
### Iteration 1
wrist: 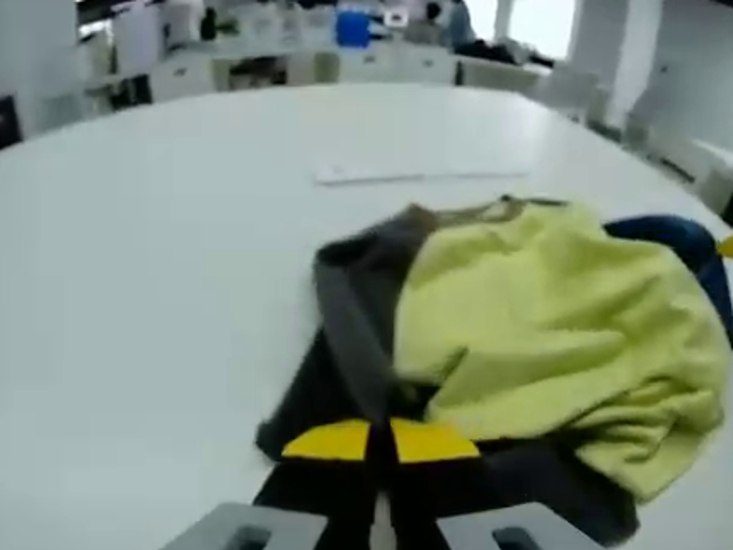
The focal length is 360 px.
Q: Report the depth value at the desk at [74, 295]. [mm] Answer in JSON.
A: {"estimate_mm": 233}
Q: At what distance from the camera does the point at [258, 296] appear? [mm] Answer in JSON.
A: {"estimate_mm": 249}
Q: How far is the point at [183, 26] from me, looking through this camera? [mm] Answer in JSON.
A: {"estimate_mm": 2998}
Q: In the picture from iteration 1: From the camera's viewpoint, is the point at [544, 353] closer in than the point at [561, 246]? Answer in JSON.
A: {"estimate": true}
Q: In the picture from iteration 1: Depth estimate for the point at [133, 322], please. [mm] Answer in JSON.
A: {"estimate_mm": 220}

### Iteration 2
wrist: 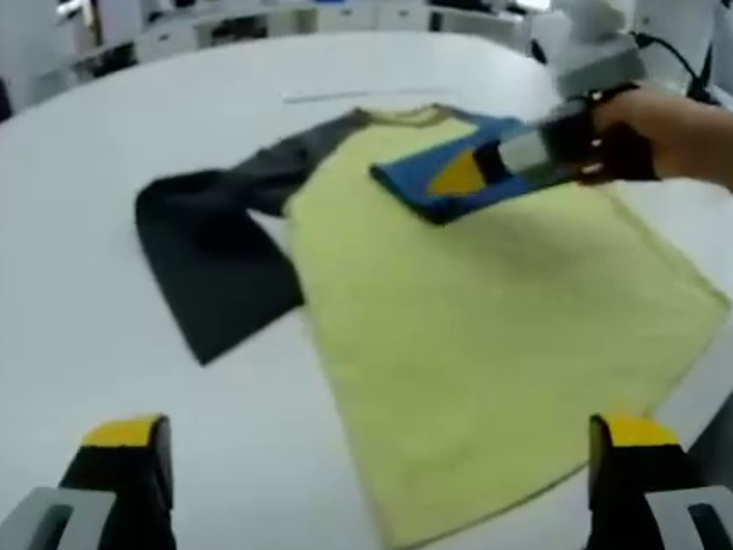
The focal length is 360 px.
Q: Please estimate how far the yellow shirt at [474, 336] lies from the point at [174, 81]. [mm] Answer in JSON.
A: {"estimate_mm": 767}
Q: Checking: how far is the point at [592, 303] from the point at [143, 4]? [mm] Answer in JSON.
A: {"estimate_mm": 2662}

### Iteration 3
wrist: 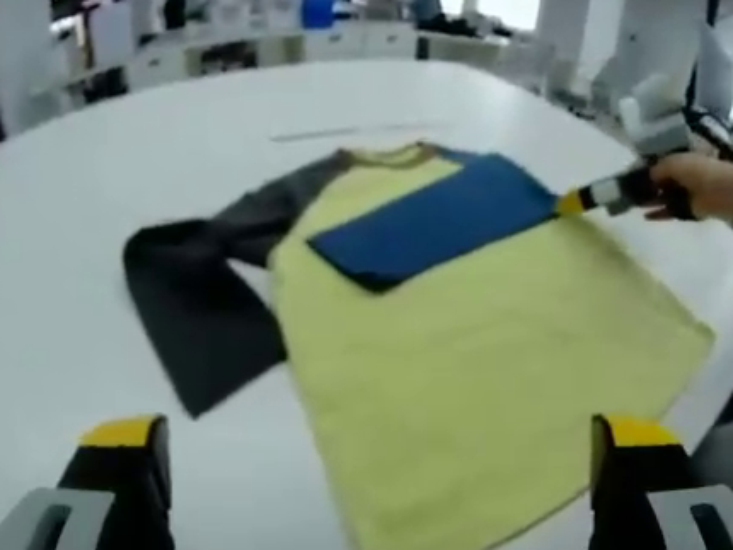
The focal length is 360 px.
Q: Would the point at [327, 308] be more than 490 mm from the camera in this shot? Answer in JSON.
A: {"estimate": false}
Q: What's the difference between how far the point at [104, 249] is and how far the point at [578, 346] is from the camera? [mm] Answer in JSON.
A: {"estimate_mm": 73}

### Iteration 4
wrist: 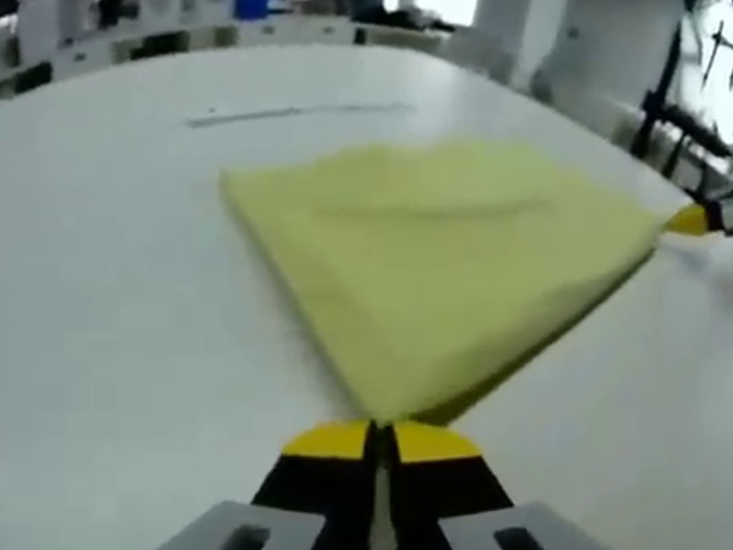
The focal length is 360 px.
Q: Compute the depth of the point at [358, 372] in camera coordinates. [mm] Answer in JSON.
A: {"estimate_mm": 135}

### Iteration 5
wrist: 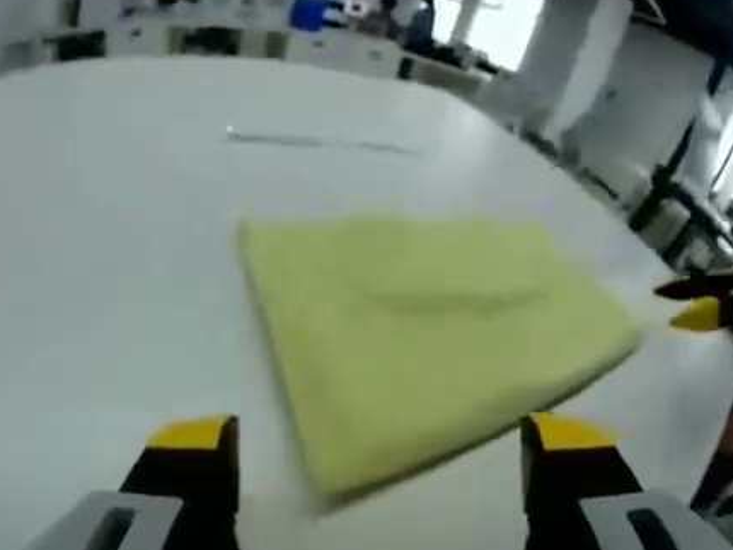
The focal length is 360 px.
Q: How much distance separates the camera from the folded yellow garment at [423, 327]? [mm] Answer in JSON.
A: {"estimate_mm": 254}
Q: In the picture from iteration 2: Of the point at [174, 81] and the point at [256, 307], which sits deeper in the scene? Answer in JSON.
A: {"estimate": "point at [174, 81]"}
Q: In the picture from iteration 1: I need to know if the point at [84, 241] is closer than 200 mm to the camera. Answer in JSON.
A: {"estimate": false}
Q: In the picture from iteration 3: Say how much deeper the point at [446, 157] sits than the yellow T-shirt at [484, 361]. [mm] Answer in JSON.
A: {"estimate_mm": 224}
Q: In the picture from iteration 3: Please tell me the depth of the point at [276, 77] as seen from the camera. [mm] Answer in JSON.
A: {"estimate_mm": 803}
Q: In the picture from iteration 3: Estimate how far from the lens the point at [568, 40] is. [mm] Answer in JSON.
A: {"estimate_mm": 3072}
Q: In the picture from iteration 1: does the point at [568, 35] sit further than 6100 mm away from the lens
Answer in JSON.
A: {"estimate": false}
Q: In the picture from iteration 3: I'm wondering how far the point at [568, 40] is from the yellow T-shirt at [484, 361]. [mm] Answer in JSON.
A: {"estimate_mm": 4574}
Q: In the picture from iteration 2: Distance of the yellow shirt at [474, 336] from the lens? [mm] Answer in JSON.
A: {"estimate_mm": 213}
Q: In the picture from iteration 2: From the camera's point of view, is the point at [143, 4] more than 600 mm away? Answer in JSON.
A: {"estimate": true}
